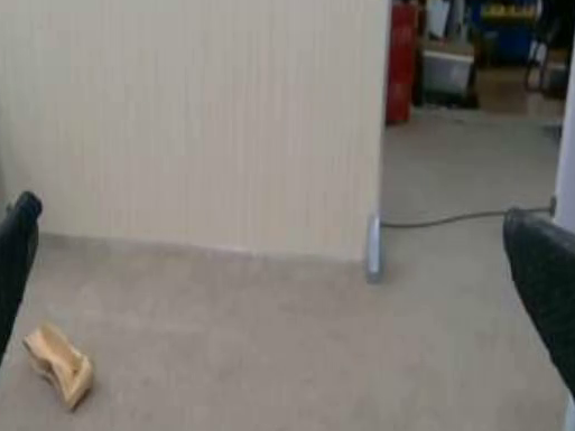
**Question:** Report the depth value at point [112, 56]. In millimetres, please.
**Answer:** It's about 1545 millimetres away.

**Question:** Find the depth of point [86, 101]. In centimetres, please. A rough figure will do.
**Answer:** 157 centimetres or so.

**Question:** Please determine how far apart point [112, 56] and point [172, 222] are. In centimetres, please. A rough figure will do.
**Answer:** That's roughly 40 centimetres.

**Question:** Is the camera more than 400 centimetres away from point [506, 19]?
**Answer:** Yes

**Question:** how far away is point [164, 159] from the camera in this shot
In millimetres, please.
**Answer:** Close to 1593 millimetres.

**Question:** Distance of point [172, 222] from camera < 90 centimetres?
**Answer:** No

